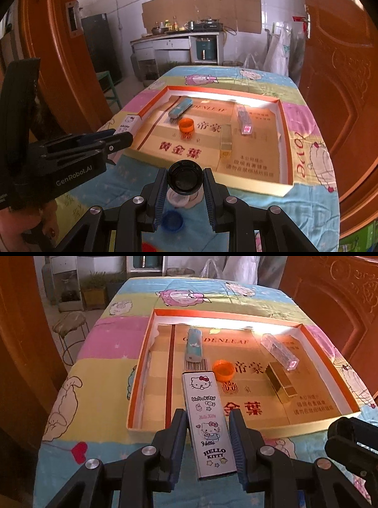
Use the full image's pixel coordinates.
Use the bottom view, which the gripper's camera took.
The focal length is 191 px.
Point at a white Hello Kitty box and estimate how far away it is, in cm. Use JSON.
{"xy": [208, 421], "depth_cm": 11.8}
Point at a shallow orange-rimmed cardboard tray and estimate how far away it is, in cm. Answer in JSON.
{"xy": [310, 429], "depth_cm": 19.6}
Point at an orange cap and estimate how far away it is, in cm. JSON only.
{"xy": [224, 369], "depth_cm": 25.0}
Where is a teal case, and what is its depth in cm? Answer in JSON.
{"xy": [194, 344], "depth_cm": 27.5}
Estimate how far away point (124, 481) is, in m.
0.058
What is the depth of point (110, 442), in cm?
16.8
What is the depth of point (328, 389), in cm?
27.2
